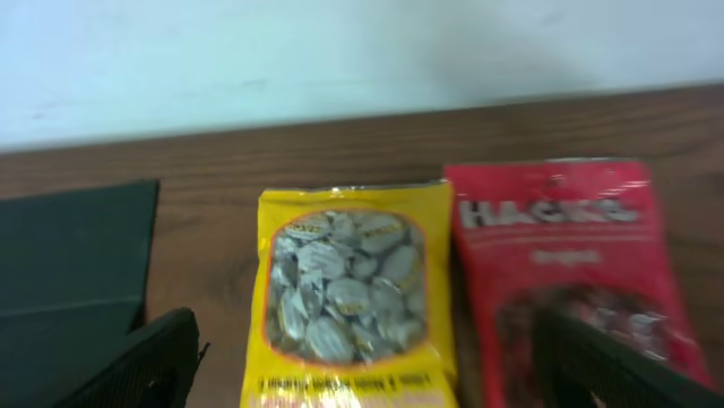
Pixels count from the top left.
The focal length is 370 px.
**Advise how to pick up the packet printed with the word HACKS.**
Grip it gently by an edge so that the packaging isn't torn or its contents crushed.

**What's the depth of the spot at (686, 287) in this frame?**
about 7.6 inches

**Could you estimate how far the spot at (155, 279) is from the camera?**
about 8.5 inches

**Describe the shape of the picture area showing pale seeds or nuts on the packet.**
It is a rounded, roughly oval area.

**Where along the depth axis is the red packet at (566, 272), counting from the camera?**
about 6.8 inches

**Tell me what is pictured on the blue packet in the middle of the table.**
The middle packet is yellow, not blue; it shows pale seeds or nuts.

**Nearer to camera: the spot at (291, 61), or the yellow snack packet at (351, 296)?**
the yellow snack packet at (351, 296)

